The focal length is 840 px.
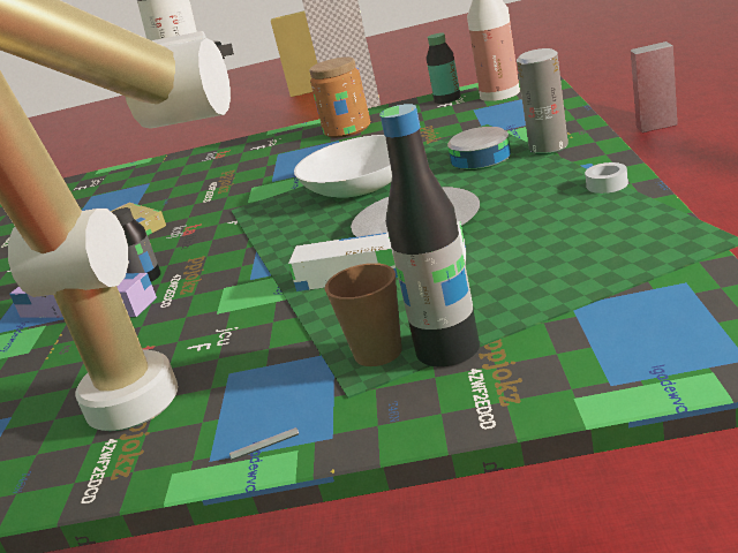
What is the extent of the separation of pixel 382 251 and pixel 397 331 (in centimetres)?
15.9

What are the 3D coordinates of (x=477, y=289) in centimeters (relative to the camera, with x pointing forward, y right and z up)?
(86.5, 11.2, -1.4)

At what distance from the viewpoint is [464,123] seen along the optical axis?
135.6cm

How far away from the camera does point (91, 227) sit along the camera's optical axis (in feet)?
2.34

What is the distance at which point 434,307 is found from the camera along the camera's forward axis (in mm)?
726

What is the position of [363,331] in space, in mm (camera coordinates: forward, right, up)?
(756, -5, -49)

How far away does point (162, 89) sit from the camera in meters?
0.74

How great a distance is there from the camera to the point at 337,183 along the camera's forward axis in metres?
1.12

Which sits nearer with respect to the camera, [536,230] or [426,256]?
[426,256]

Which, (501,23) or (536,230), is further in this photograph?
(501,23)

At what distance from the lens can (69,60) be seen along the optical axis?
67.3 cm

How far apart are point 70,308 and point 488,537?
0.92 metres

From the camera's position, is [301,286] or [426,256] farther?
[301,286]

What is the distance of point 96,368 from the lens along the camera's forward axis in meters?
0.77

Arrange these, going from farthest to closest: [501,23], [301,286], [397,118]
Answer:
[501,23], [301,286], [397,118]

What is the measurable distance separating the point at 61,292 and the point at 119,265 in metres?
0.06

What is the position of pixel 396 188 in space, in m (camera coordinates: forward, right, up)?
(0.696, 0.022, 0.073)

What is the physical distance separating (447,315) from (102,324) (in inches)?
12.23

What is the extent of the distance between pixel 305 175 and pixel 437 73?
0.39 metres

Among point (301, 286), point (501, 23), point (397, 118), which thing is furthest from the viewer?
point (501, 23)

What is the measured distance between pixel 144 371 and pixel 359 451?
0.24 meters

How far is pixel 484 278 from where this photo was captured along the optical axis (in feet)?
2.90

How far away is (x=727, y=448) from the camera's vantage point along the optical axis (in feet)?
4.86
